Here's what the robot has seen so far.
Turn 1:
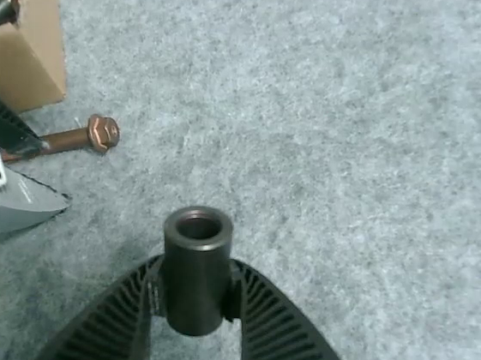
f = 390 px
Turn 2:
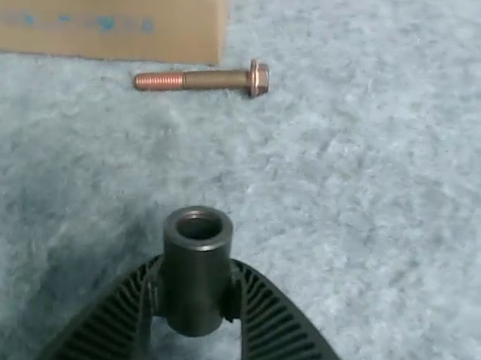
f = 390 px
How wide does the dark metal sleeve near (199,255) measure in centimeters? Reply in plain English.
My estimate is 2.2 centimeters.
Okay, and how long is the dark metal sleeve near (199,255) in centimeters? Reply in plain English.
Somewhere around 4.1 centimeters.
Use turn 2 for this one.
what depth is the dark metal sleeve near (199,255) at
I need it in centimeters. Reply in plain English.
Roughly 10.5 centimeters from the viewpoint.
